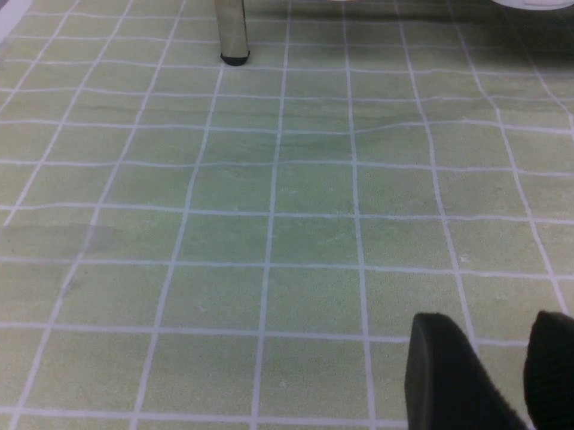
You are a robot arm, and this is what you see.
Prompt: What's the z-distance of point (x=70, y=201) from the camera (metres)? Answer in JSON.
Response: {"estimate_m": 0.308}

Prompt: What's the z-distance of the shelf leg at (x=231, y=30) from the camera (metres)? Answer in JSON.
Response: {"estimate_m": 0.401}

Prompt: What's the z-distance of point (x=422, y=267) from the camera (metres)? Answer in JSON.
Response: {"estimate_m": 0.279}

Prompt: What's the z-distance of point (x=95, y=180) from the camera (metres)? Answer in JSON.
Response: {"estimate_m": 0.322}

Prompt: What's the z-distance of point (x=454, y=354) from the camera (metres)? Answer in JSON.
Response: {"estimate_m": 0.094}

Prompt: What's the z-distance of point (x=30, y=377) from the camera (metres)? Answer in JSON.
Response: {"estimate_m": 0.231}

